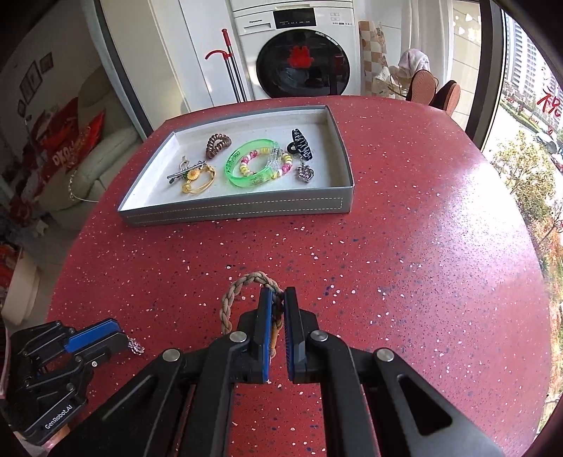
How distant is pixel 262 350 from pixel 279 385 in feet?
0.303

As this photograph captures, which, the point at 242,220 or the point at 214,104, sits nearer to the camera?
the point at 242,220

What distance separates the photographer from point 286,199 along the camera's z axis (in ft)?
0.664

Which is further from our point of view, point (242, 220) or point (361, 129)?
point (361, 129)

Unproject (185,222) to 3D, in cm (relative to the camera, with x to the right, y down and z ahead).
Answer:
(-10.9, -2.2, 24.6)

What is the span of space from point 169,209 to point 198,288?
97 mm

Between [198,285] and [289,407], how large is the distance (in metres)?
0.136

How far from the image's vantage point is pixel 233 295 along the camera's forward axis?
0.439 ft

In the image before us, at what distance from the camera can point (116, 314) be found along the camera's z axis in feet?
0.619

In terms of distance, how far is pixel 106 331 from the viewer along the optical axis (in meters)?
0.131

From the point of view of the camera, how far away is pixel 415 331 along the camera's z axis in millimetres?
138

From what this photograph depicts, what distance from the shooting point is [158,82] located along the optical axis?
703mm

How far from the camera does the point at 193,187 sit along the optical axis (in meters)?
0.275

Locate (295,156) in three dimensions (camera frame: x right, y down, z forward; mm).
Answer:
(26, -111, 273)

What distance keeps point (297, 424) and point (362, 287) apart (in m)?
0.124

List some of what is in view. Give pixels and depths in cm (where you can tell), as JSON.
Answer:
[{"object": "grey tray", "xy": [239, 210], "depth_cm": 22.0}, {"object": "washing machine", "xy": [302, 49]}, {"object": "braided rope bracelet", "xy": [233, 293]}, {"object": "round red speckled table", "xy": [404, 246], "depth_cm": 18.2}, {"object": "pale sofa", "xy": [94, 158]}, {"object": "green bangle", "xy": [252, 168]}]

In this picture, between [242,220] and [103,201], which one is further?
[103,201]

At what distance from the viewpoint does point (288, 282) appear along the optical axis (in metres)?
0.184
